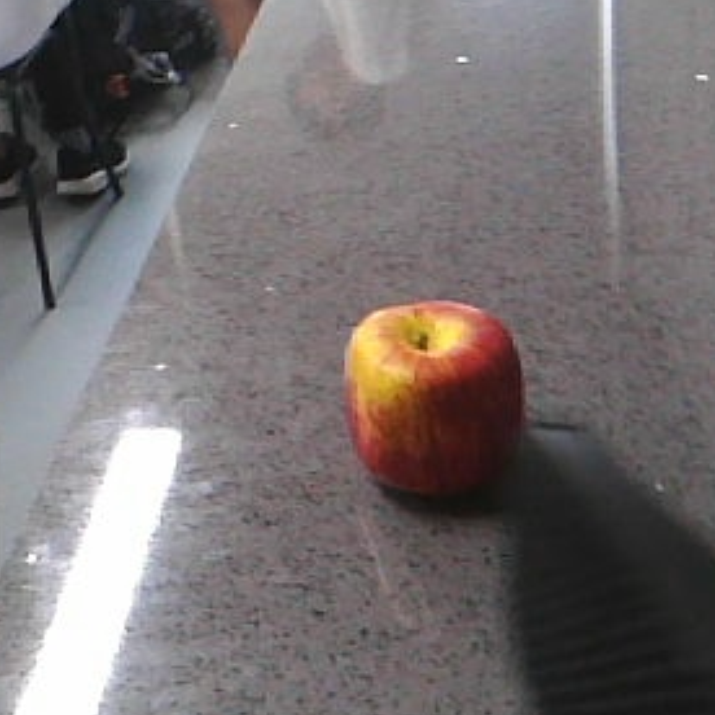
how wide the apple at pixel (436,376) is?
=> 6.7 cm.
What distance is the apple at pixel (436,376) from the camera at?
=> 47.3 cm.
